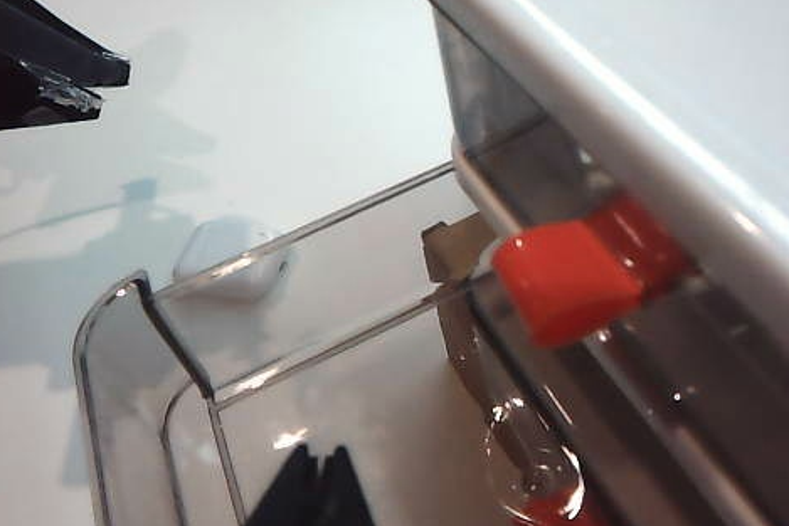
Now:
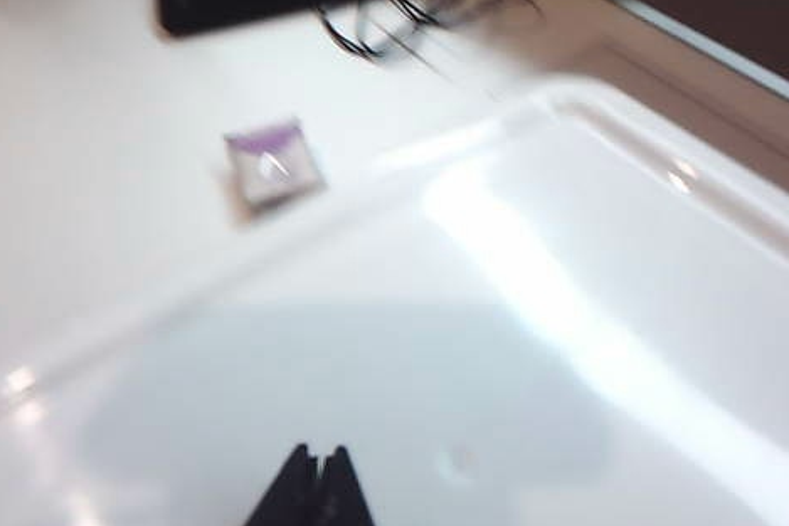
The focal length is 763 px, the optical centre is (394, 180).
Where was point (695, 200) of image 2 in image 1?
out of view
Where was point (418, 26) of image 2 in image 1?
out of view
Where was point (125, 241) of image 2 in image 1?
[363, 62]
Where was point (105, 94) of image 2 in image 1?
out of view
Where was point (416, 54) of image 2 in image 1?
out of view
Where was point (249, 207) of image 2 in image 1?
hidden
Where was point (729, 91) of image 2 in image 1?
out of view
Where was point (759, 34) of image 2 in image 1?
out of view
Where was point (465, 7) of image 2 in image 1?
out of view
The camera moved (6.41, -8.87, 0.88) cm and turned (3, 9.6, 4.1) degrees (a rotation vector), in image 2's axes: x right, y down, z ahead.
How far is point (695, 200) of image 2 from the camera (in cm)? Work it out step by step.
In image 1: out of view, so can't triangulate
Depth by eye ≈ 47.6 cm
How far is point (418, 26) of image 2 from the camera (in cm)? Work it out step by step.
In image 1: out of view, so can't triangulate
Depth by eye ≈ 65.2 cm
